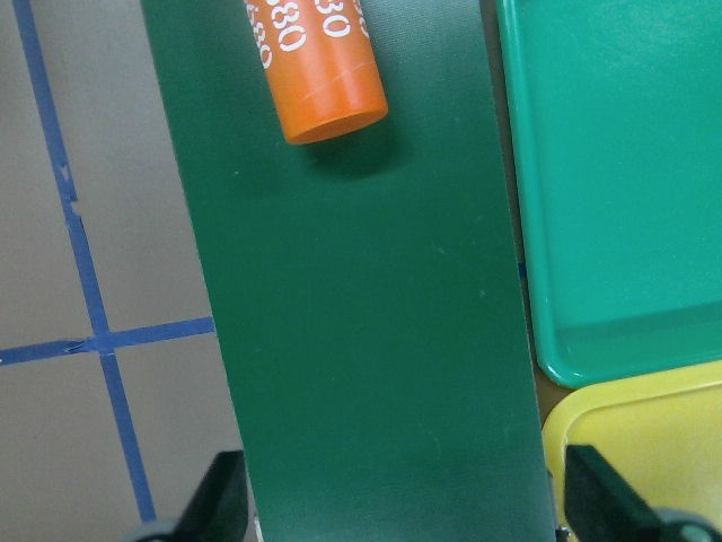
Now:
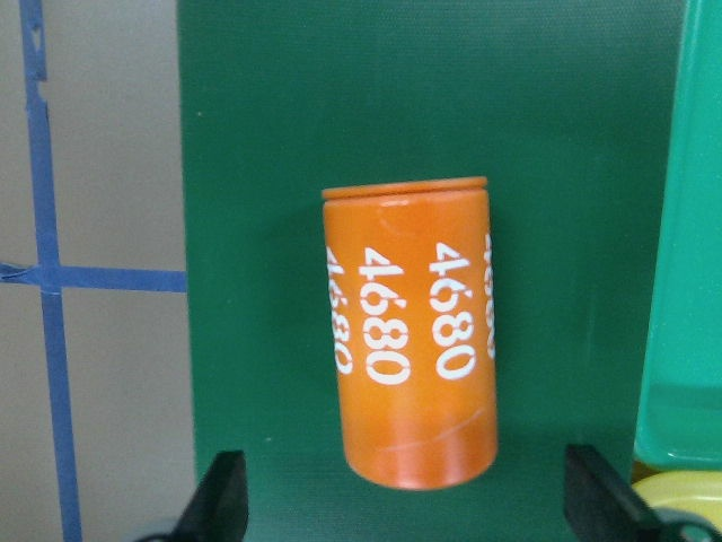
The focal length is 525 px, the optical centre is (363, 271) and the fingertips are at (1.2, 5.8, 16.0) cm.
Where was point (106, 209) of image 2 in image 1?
[138, 283]
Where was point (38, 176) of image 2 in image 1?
[83, 269]
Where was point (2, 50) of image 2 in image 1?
[40, 185]
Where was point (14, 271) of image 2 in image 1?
[76, 344]
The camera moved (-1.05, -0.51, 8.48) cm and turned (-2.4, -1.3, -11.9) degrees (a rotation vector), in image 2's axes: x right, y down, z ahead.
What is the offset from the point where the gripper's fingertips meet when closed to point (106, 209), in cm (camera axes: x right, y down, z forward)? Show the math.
In image 1: (138, 283)
Lens distortion: small
With the camera's turn undone = (138, 283) rotated by (2.4, 1.3, 11.9) degrees = (156, 216)
Shift in x = 156 - 106 = 50 px
Pixels from centre = 156 - 363 = -207 px
Depth = (focal length * move right - pixels from centre * move ahead) / shift = (525 * (-1.05) - (-207) * 8.48) / 50 = (-551.25 - (-1755.36)) / 50 = 1204.11 / 50 = 24.1 cm
Right of the camera = (x - centre x) * depth / focal length = (106 - 363) * 24.1 / 525 = -11.8 cm
Down from the camera = (y - centre y) * depth / focal length = (209 - 271) * 24.1 / 525 = -2.8 cm
From the fingertips = (right, down, depth) - fingertips = (-11.8, -2.8, 24.1) - (1.2, 5.8, 16.0) = (-13.0, -8.6, 8.1) cm
Between the fingers? no
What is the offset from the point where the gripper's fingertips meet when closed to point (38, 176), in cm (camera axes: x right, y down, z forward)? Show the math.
In image 1: (83, 269)
Lens distortion: small
With the camera's turn undone = (83, 269) rotated by (2.4, 1.3, 11.9) degrees = (106, 191)
Shift in x = 106 - 38 = 68 px
Pixels from centre = 106 - 363 = -257 px
Depth = (focal length * move right - pixels from centre * move ahead) / shift = (525 * (-1.05) - (-257) * 8.48) / 68 = (-551.25 - (-2179.36)) / 68 = 1628.11 / 68 = 23.9 cm
Right of the camera = (x - centre x) * depth / focal length = (38 - 363) * 23.9 / 525 = -14.8 cm
Down from the camera = (y - centre y) * depth / focal length = (176 - 271) * 23.9 / 525 = -4.3 cm
From the fingertips = (right, down, depth) - fingertips = (-14.8, -4.3, 23.9) - (1.2, 5.8, 16.0) = (-16.0, -10.1, 7.9) cm
Between the fingers? no
